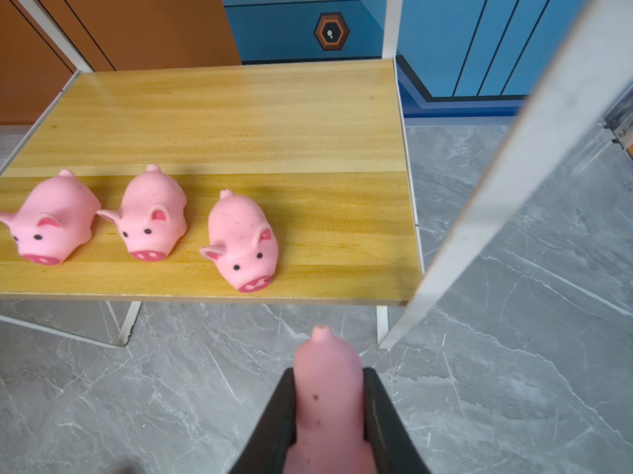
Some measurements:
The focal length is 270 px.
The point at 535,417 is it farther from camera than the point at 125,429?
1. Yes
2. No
2

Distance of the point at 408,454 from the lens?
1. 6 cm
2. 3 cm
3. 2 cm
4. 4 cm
1

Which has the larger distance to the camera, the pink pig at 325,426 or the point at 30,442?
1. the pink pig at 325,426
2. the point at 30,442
2

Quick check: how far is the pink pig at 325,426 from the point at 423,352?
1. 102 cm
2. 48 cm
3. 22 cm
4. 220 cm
3

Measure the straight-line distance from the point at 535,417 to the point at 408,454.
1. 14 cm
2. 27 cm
2

